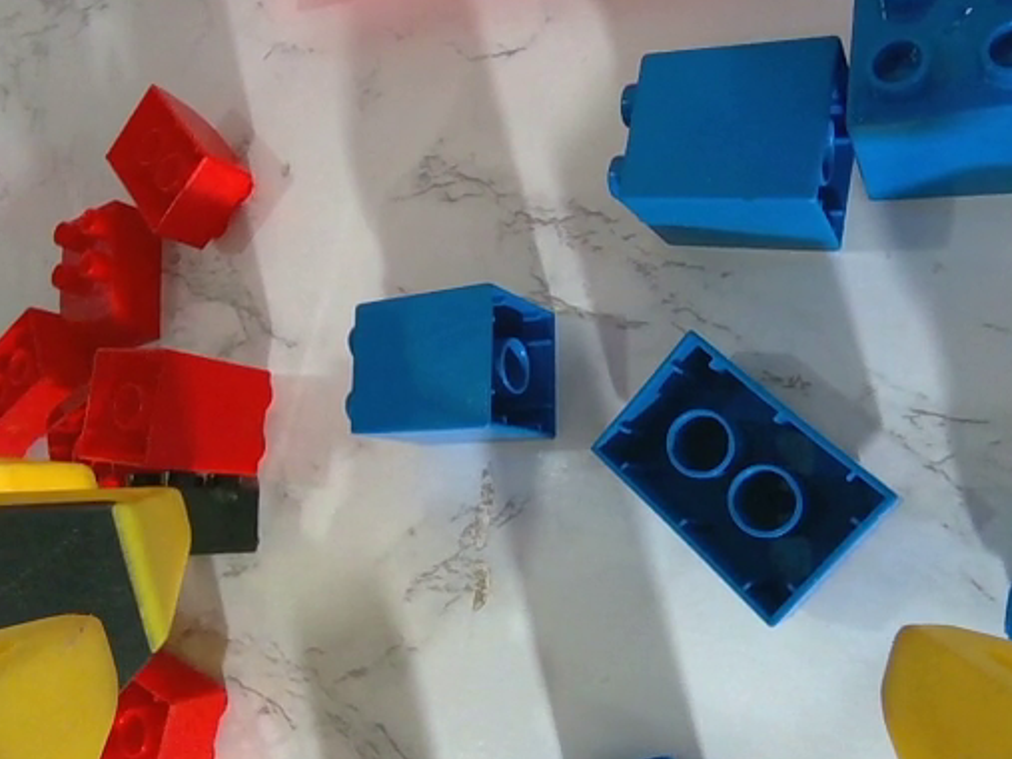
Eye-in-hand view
The distance from the red lego located at x=186, y=182 to the larger blue brick located at x=963, y=52 is 21.1 cm.
The real-world width of the red lego located at x=186, y=182 is close to 3.5 cm.
Of the larger blue brick located at x=963, y=52 and the red lego located at x=186, y=182, the one in front from the camera's view is the larger blue brick.
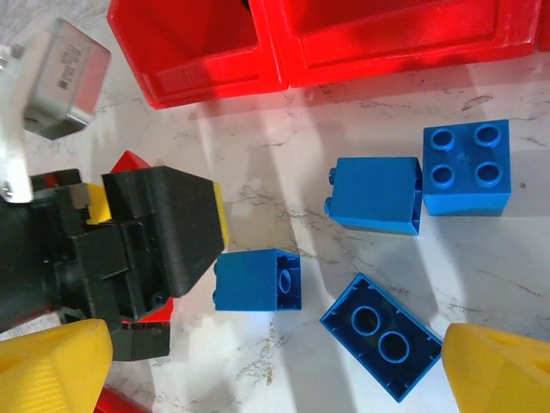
The real-world width of the larger blue brick located at x=392, y=344 is close to 3.1 cm.
